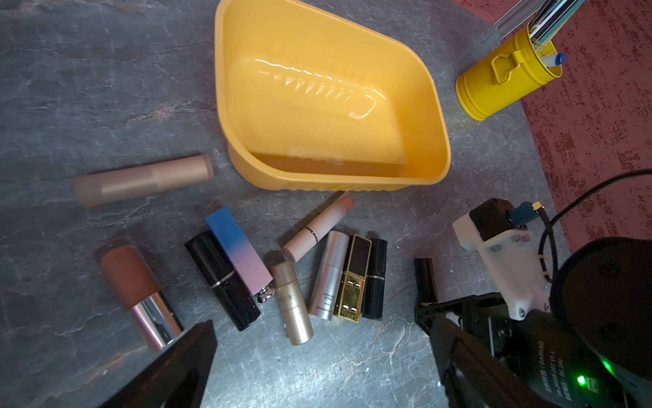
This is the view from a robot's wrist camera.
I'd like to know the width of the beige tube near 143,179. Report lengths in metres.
0.021
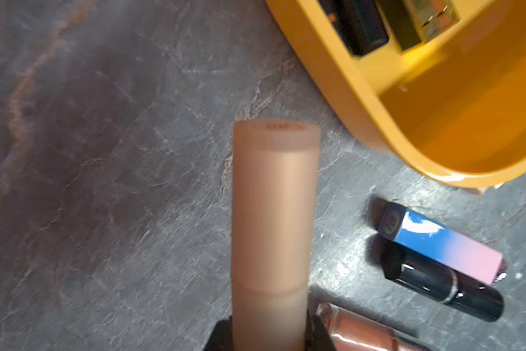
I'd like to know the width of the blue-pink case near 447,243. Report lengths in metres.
0.019
